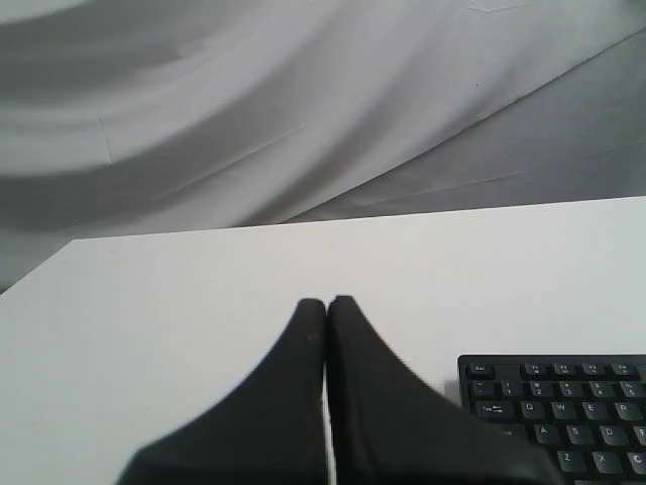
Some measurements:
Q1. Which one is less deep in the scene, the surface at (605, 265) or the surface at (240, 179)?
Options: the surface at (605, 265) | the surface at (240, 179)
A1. the surface at (605, 265)

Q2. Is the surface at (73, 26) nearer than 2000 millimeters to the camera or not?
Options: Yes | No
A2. Yes

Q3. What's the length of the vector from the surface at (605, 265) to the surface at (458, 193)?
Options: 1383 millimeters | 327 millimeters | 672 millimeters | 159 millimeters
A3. 672 millimeters

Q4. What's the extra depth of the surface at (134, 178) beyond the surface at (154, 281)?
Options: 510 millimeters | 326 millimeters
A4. 510 millimeters

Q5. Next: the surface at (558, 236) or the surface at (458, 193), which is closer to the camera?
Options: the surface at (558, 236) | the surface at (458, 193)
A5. the surface at (558, 236)

